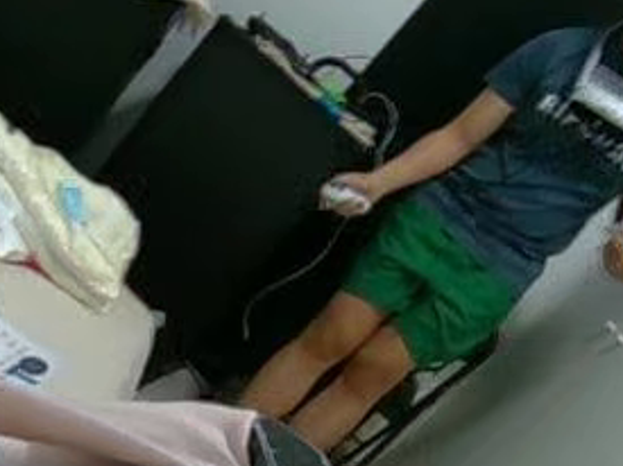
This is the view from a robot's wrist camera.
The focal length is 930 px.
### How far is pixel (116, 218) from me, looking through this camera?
155.2 centimeters

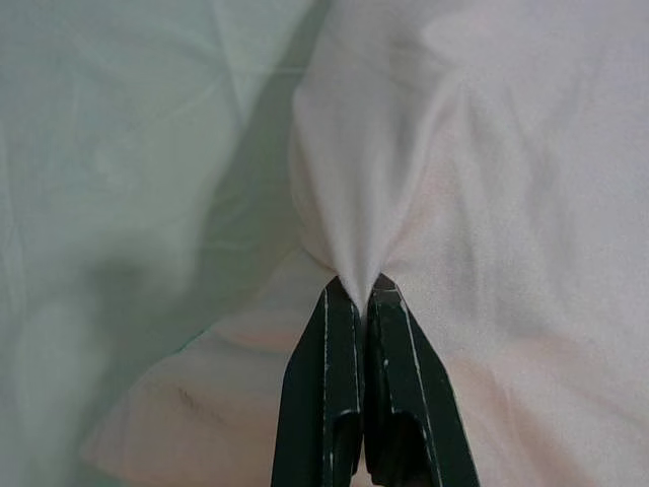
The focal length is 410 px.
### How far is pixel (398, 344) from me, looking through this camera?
7.5 centimeters

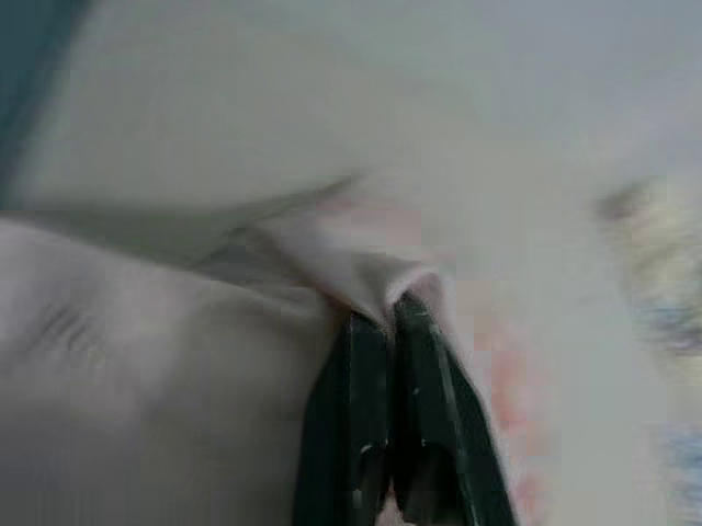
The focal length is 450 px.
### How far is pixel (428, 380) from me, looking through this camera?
7.2 centimeters

